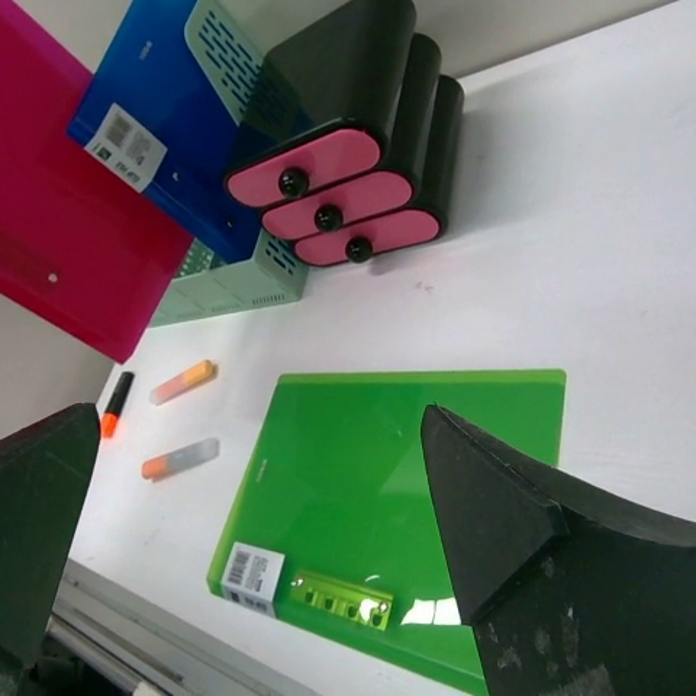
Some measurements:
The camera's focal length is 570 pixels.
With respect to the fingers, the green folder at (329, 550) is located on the right.
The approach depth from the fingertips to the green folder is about one hundred six millimetres.
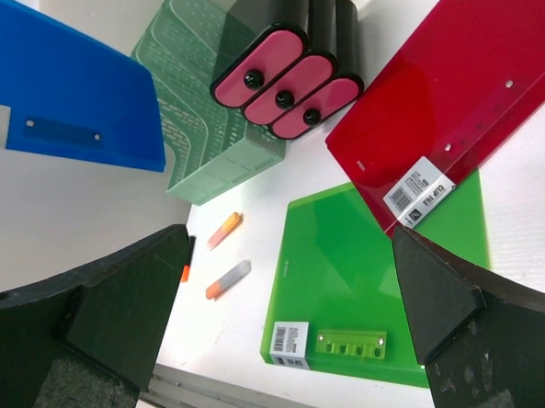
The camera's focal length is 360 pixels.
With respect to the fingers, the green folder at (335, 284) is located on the right.
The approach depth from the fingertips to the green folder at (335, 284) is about one hundred twenty-one millimetres.
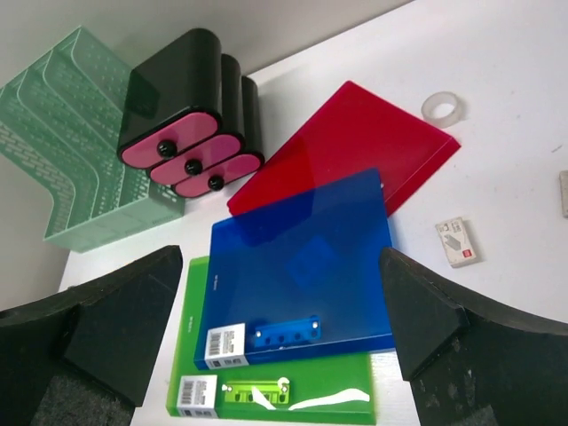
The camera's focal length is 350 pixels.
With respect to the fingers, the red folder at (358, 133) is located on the right.
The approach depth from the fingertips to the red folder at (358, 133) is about three hundred sixty-nine millimetres.
